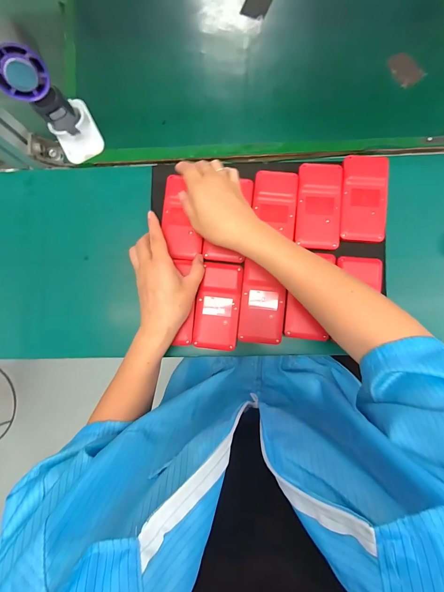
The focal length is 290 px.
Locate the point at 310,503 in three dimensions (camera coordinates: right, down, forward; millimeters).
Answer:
(62, 145, 201)

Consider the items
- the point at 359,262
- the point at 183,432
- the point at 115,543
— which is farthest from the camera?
the point at 359,262

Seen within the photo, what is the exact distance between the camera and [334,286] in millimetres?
303

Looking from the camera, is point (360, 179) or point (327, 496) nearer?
point (327, 496)

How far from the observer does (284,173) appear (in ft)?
1.359

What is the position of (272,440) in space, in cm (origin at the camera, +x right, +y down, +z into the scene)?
(4.7, 13.5, 26.8)

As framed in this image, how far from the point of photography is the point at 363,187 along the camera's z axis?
0.407m

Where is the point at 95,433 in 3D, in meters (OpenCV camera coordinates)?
(-0.149, 0.161, 0.337)

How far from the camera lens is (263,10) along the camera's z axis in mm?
446

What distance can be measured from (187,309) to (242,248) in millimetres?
105

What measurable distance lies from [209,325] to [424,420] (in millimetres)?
259

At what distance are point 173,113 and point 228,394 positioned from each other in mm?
435

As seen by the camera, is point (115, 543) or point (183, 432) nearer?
point (115, 543)

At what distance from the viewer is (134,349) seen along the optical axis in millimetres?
360

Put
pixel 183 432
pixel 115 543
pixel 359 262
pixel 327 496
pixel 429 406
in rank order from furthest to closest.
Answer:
pixel 359 262
pixel 183 432
pixel 429 406
pixel 327 496
pixel 115 543

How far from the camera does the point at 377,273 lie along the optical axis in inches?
15.73

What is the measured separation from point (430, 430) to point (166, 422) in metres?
0.258

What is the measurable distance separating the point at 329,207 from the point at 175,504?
388 mm

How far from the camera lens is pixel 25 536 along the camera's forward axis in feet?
0.708

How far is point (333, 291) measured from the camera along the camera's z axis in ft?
1.000

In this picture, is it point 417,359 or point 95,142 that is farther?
point 95,142

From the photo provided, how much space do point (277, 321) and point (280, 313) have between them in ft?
0.038

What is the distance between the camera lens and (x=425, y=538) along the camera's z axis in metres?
0.166
